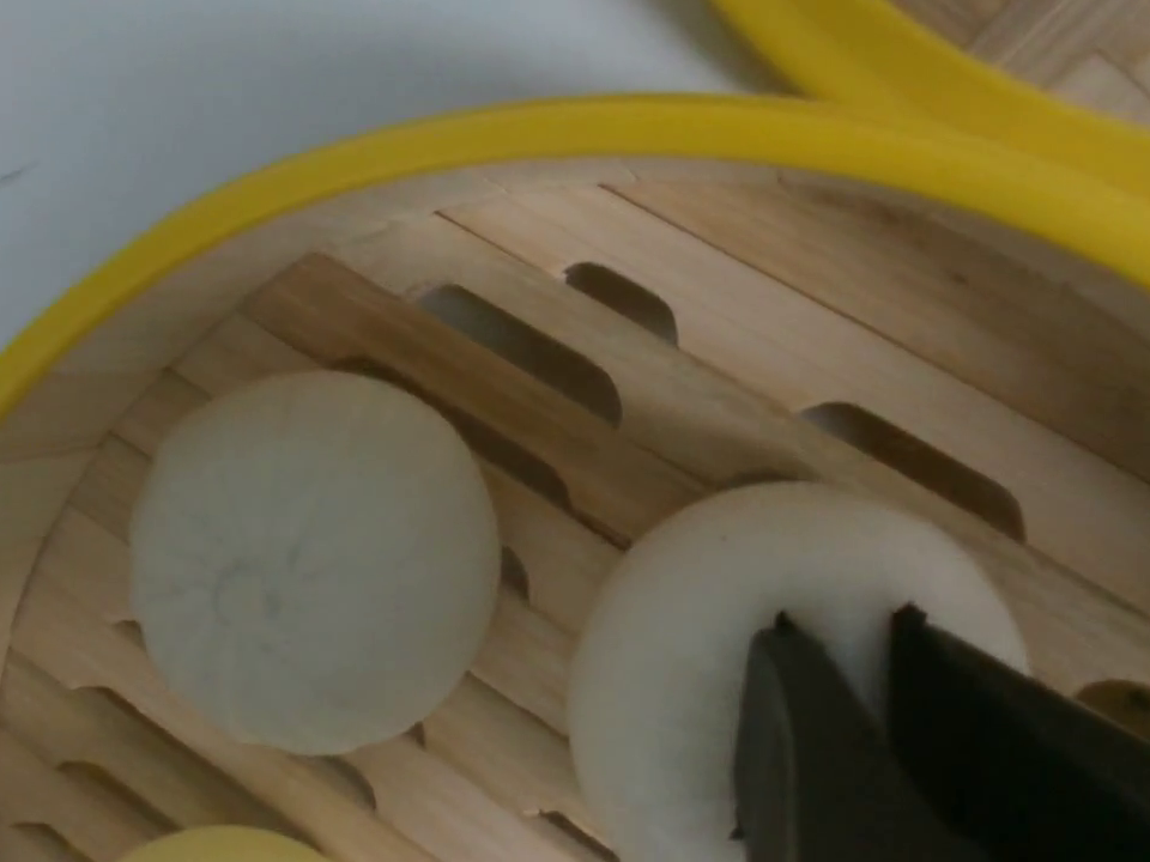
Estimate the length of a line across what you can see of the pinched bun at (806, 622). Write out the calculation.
Actual size: about 5.5 cm
Endpoints: (576, 776), (942, 533)
Size in pixels = sqrt((942 - 576)^2 + (776 - 533)^2) = 439 px
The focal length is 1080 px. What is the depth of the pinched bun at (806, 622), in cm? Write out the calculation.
Distance from the camera = focal length * actual size / size in pixels = 1080 * 5.5 / 439 = 13.5 cm
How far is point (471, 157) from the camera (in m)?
0.13
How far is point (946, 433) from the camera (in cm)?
14.8
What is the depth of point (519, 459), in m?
0.16
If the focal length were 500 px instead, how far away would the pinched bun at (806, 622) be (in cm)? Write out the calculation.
Distance from the camera = focal length * actual size / size in pixels = 500 * 5.5 / 439 = 6.3 cm
